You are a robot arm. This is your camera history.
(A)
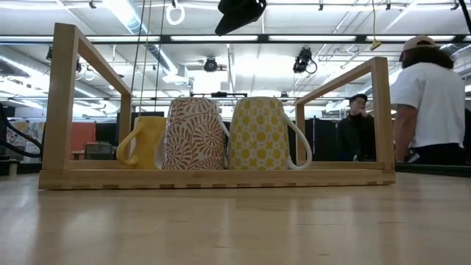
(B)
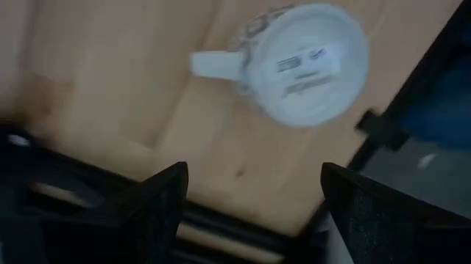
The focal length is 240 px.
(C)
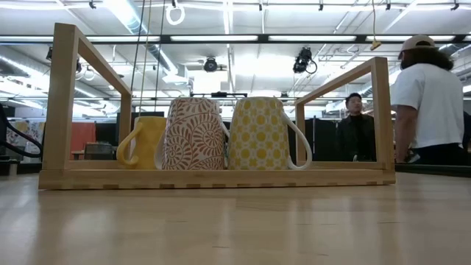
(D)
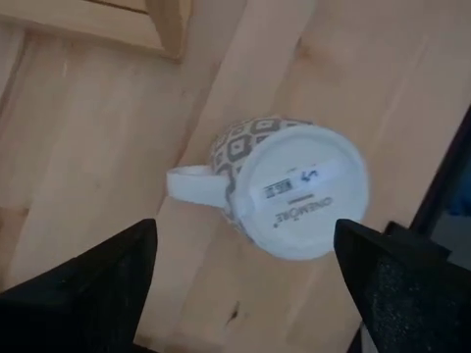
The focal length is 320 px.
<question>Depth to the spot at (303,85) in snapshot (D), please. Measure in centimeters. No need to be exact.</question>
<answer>Roughly 25 cm.</answer>
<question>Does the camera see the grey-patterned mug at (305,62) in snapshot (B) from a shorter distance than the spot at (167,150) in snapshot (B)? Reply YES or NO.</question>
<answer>YES</answer>
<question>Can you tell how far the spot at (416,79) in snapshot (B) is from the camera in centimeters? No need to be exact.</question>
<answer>About 24 cm from the camera.</answer>
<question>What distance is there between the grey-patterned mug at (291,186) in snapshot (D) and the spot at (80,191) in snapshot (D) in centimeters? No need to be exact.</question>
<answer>Best guess: 17 cm.</answer>
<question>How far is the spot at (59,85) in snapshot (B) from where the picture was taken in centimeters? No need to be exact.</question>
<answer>I'd estimate 21 cm.</answer>
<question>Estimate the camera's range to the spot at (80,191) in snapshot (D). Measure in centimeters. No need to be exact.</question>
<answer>The camera is 24 cm from the spot at (80,191) in snapshot (D).</answer>
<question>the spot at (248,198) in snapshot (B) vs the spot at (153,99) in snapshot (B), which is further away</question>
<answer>the spot at (248,198) in snapshot (B)</answer>
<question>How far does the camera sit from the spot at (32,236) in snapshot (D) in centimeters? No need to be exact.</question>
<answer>The spot at (32,236) in snapshot (D) sits about 24 cm away.</answer>
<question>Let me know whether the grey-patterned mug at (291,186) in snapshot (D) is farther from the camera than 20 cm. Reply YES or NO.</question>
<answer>NO</answer>
